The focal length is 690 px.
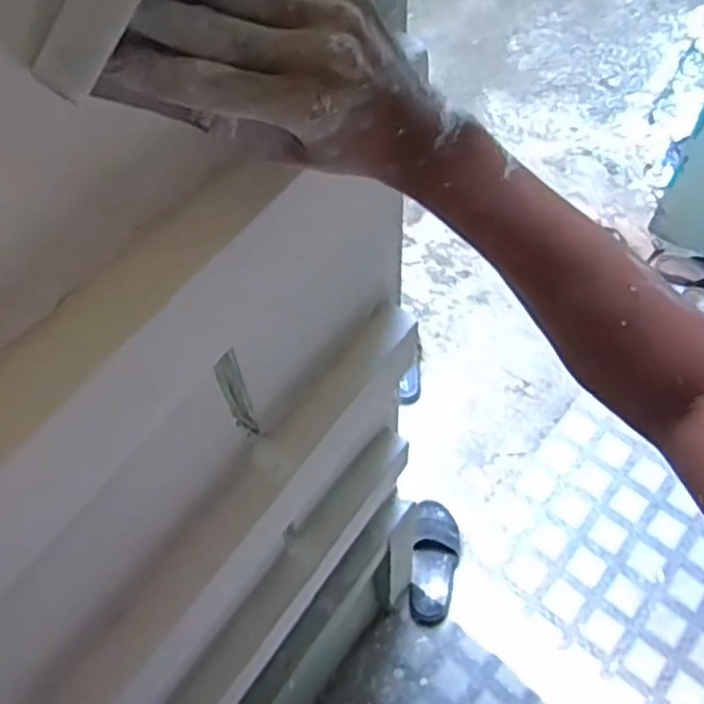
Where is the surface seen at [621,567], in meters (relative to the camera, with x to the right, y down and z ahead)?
(0.615, 0.492, 1.568)

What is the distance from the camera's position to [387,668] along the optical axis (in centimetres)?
145.6

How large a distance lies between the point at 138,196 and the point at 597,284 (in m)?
0.244

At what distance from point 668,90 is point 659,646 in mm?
2021

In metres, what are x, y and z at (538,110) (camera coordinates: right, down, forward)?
(0.682, -0.883, 2.514)

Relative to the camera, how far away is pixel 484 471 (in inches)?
68.57

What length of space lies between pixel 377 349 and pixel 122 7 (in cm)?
42.0

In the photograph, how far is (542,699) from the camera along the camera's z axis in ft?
4.688

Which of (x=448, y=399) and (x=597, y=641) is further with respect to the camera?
(x=448, y=399)

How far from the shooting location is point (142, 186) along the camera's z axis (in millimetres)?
323

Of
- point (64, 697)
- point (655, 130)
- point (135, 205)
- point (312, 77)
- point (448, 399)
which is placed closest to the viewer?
point (312, 77)

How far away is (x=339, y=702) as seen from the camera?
1.420m

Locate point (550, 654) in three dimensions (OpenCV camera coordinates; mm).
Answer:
(423, 644, 1463)

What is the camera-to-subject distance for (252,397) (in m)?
0.580

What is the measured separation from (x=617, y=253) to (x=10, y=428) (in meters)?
0.316

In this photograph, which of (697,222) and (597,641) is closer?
(597,641)

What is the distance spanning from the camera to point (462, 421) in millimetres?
1824

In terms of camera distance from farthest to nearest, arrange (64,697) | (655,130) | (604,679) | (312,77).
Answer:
(655,130), (604,679), (64,697), (312,77)

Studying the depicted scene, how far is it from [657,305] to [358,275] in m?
0.285

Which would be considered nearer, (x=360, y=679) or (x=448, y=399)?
(x=360, y=679)

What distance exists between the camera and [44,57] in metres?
0.243

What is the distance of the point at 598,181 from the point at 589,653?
59.39 inches

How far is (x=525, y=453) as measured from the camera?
1.755 metres
